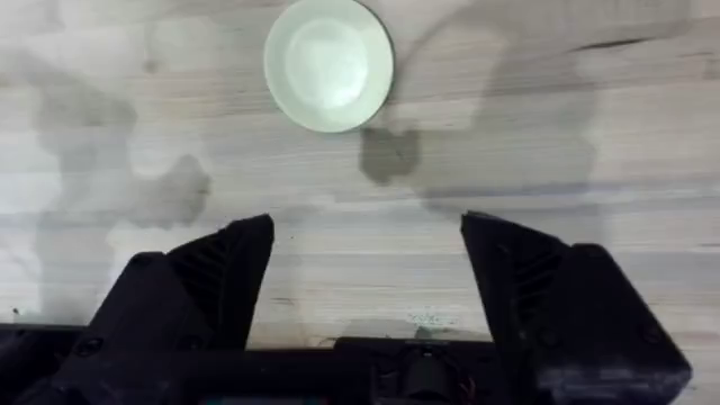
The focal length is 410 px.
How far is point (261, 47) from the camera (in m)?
0.370
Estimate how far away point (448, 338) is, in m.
0.425
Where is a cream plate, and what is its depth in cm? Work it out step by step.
Pixel: (329, 50)
Edges: (264, 66), (393, 66)
Span in the image = 393 - 264 = 129 px
Physical span: about 11.5 cm
Depth = focal length * physical span / span in the image = 410 * 11.5 / 129 = 36.6 cm
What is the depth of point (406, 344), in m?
0.432
